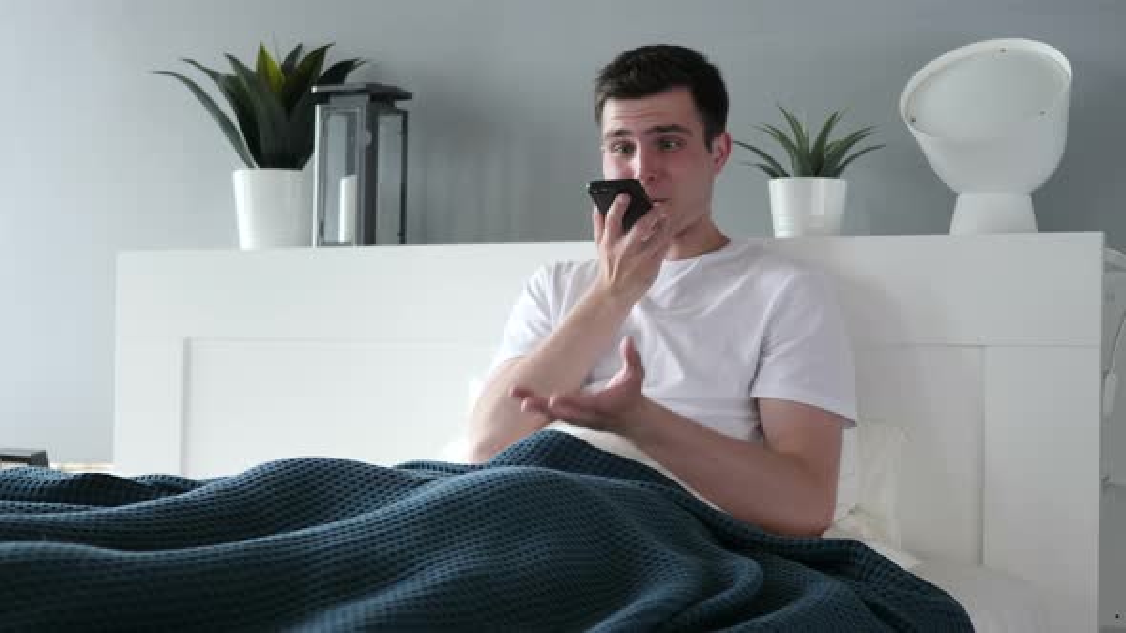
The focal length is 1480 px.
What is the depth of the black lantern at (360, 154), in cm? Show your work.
Opposite edges: (362, 81), (360, 245)
Real span ~ 29.3 cm
Apparent span = sqrt((362 - 360)**2 + (245 - 81)**2) = 164 px
Depth = focal length * real span / apparent span = 1480 * 29.3 / 164 = 264.4 cm
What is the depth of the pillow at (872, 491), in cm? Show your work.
Opposite edges: (878, 423), (862, 539)
Real span ~ 16.3 cm
Apparent span = sqrt((878 - 862)**2 + (539 - 423)**2) = 117 px
Depth = focal length * real span / apparent span = 1480 * 16.3 / 117 = 206.2 cm
